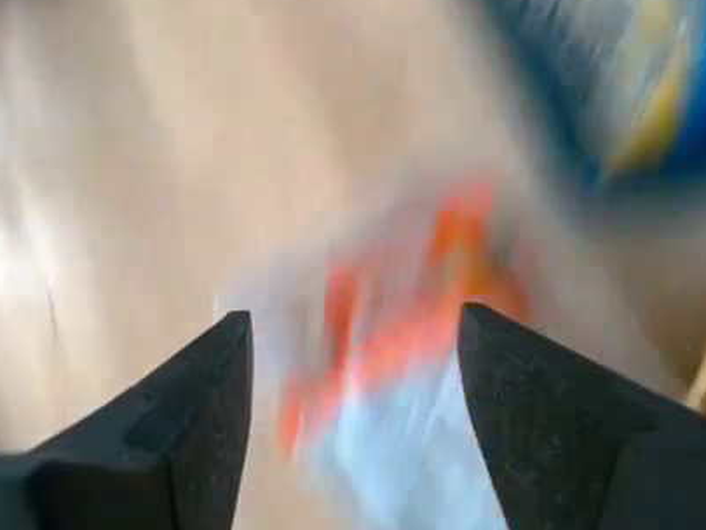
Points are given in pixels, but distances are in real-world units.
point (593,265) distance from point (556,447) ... 18.7 centimetres.
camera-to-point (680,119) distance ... 23.3 centimetres.
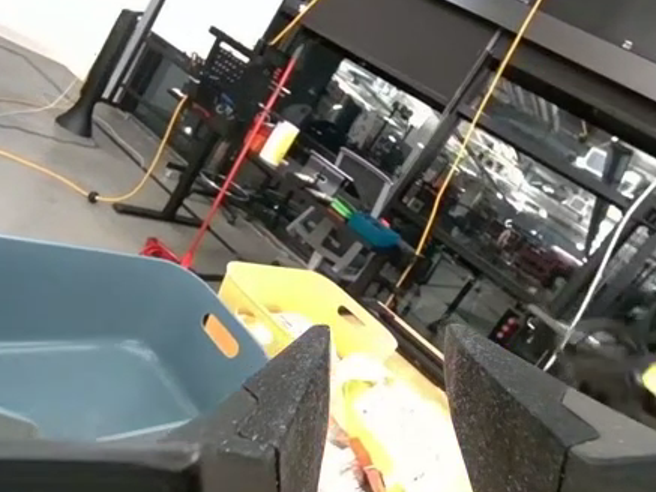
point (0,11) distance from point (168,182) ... 166.3 centimetres.
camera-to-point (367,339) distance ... 61.1 centimetres.
